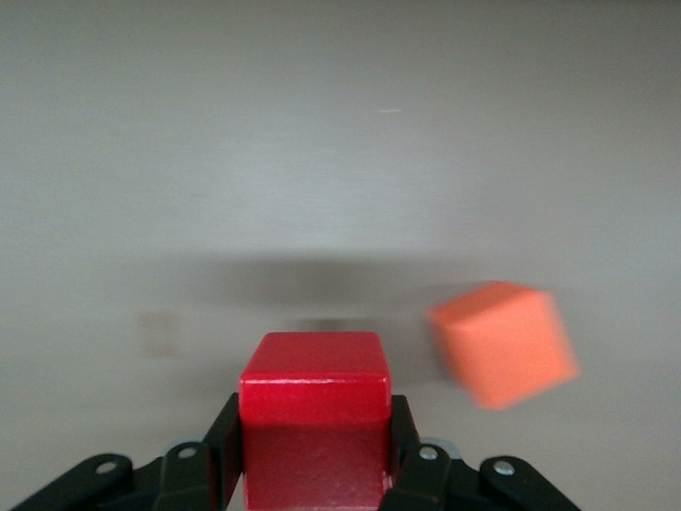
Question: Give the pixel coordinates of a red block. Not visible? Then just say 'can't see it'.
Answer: (x=314, y=409)

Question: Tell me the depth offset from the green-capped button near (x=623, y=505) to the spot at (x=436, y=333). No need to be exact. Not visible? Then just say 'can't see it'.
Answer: can't see it

